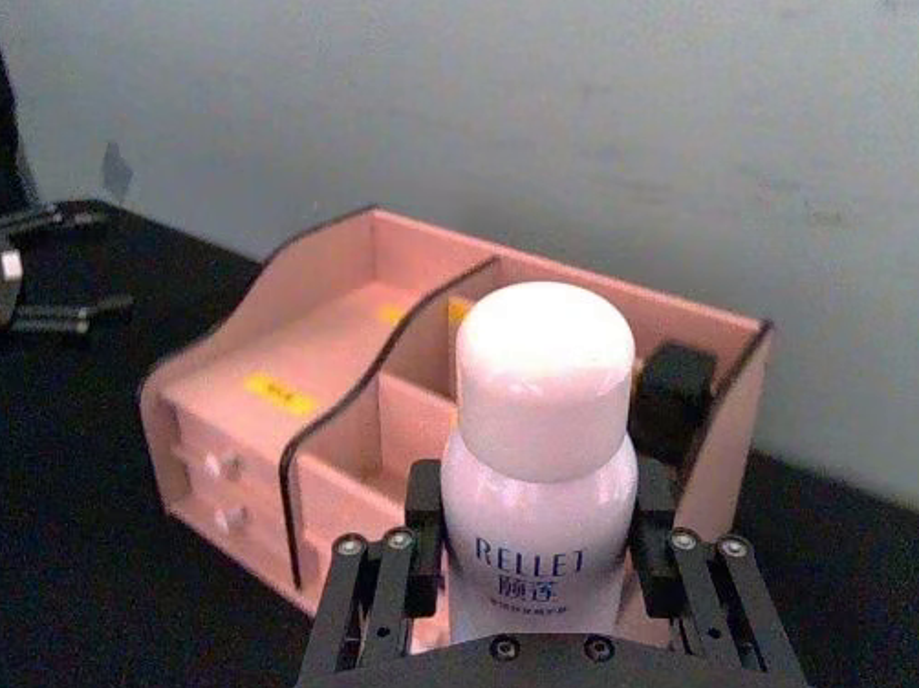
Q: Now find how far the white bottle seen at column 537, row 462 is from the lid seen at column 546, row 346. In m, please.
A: 0.021 m
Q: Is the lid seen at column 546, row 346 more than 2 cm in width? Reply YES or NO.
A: YES
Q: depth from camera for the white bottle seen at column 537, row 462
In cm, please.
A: 13.0 cm
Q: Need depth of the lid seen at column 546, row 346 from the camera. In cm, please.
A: 12.6 cm
